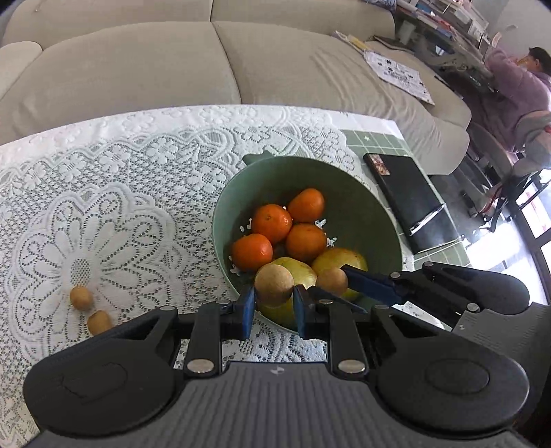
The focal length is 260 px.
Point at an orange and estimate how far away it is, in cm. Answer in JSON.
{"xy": [272, 221], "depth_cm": 28.0}
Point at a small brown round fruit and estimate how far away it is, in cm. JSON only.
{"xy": [81, 297], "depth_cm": 19.8}
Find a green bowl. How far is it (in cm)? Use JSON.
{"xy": [362, 227], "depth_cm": 30.1}
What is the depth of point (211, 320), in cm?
8.8
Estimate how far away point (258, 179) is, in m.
0.273
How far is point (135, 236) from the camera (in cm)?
26.8
